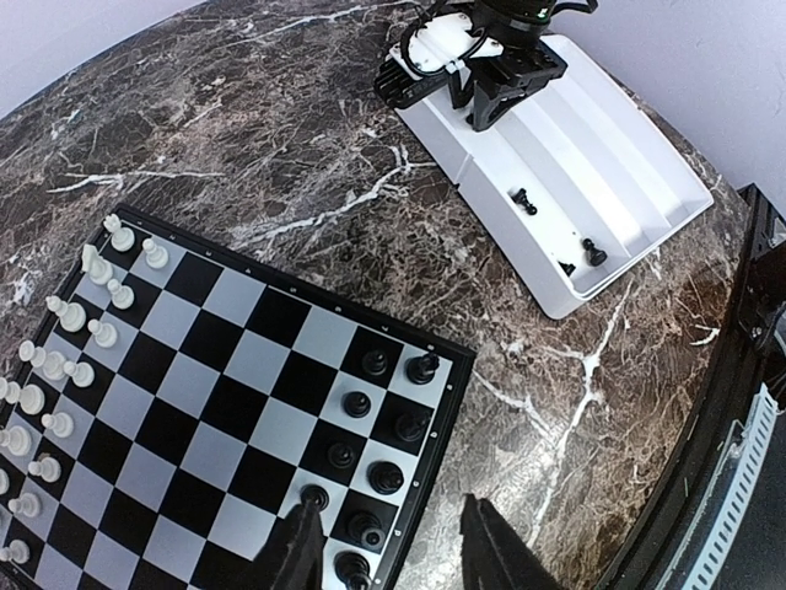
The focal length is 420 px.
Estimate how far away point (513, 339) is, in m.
0.294
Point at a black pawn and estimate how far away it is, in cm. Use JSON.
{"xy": [421, 368], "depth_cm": 24.3}
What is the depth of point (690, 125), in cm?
50.0
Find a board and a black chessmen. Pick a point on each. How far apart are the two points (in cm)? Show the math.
Board: pixel (209, 417), depth ~ 22.6 cm
Black chessmen: pixel (386, 478), depth ~ 22.2 cm
Offset in the image plane ~ 10.8 cm
Depth offset = 22.6 - 22.2 = 0.4 cm
Straight-line distance = sqrt(offset in the image plane**2 + depth offset**2) = sqrt(10.8**2 + 0.4**2) = 10.8 cm
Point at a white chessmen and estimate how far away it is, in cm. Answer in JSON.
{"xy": [124, 239], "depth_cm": 25.3}
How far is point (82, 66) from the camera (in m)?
0.348
